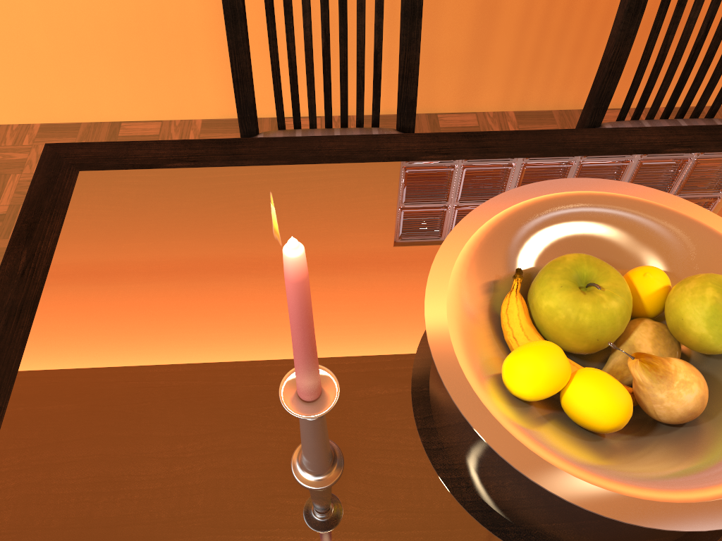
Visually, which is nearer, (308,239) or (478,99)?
(308,239)

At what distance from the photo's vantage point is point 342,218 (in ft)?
2.24

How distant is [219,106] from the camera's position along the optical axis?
1.63 m

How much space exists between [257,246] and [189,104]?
1.10 meters

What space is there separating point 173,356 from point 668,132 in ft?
2.11

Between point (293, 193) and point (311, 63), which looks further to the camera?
point (311, 63)

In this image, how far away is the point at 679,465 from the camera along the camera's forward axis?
0.46 metres

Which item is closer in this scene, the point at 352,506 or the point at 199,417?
the point at 352,506

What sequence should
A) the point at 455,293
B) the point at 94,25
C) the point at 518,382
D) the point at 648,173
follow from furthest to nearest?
the point at 94,25
the point at 648,173
the point at 455,293
the point at 518,382

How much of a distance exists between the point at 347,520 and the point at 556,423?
0.59ft

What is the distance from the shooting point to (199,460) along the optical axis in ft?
1.70

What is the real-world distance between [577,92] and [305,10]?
1.02m

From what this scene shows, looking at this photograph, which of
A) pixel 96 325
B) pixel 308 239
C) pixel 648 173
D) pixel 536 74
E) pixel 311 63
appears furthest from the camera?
pixel 536 74

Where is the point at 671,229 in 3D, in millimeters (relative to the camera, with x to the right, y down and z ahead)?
(294, -39, 593)

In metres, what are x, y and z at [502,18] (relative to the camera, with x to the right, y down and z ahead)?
(0.34, -0.60, 1.48)

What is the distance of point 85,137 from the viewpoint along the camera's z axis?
1613mm

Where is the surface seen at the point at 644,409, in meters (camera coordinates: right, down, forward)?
(0.23, 0.11, 0.51)

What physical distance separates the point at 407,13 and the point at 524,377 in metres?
0.61

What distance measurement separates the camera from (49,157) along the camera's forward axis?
0.74m

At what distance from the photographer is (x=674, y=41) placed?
156cm

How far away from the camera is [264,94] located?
161cm

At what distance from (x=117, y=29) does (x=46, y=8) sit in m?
0.15

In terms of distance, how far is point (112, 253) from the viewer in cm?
65
